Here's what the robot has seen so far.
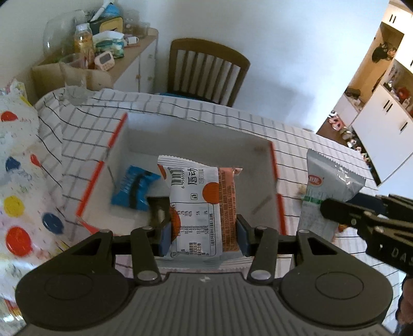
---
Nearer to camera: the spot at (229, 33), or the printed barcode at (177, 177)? the printed barcode at (177, 177)
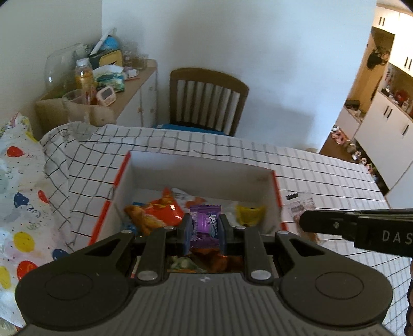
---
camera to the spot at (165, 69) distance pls 960 millimetres
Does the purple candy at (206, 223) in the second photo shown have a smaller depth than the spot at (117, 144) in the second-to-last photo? yes
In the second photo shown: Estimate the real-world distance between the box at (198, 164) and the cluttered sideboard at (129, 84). 590 millimetres
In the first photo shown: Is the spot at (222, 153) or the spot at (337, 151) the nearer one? the spot at (222, 153)
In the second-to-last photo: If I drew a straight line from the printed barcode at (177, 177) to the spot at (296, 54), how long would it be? 1133 millimetres
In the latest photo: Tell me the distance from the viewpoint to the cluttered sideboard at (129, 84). 708 millimetres
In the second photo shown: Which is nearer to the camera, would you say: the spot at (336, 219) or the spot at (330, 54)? the spot at (336, 219)
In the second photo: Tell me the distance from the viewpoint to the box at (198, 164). 347 millimetres
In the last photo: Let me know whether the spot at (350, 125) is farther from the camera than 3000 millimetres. no
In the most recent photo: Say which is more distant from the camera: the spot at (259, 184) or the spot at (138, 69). the spot at (138, 69)
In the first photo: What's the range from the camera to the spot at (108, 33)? 516 millimetres
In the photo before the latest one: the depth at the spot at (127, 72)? 586 millimetres
